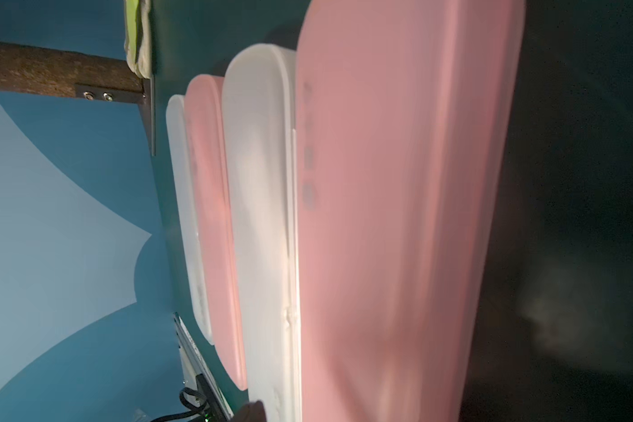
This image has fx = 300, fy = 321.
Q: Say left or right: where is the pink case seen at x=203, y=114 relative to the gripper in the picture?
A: Left
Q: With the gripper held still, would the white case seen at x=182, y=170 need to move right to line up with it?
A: Yep
